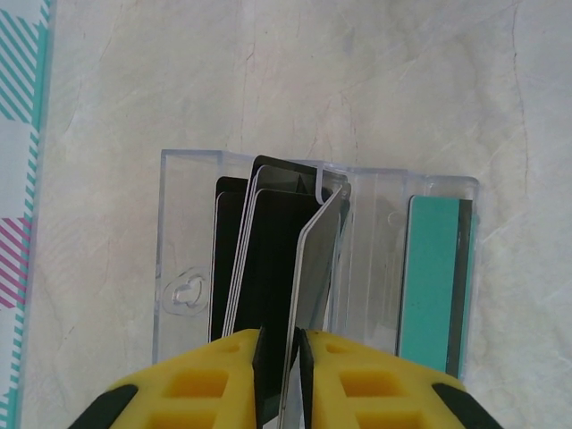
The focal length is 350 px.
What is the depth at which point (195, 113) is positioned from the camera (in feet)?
0.752

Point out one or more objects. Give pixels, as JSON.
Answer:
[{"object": "clear plastic box", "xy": [188, 232]}, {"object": "teal-green credit card", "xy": [432, 268]}]

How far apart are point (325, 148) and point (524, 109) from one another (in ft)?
0.303

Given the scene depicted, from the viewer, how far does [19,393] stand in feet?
1.057

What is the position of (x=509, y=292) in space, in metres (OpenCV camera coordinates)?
(0.104, 0.035, 0.157)

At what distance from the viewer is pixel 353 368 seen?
69 millimetres

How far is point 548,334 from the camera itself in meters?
0.151

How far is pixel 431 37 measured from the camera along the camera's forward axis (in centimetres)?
16.9

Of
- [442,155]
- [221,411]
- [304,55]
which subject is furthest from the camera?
[304,55]

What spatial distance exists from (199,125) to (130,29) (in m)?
0.099

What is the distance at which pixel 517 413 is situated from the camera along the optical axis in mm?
157

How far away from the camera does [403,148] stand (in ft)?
0.575

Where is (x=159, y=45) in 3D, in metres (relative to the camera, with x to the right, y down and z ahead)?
(-0.084, -0.118, 0.241)

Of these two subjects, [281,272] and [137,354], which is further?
[137,354]

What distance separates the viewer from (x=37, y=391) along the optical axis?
1.008 ft

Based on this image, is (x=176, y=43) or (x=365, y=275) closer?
(x=365, y=275)

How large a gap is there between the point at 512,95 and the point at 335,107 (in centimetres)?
8.2

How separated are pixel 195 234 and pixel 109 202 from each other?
8.4 cm
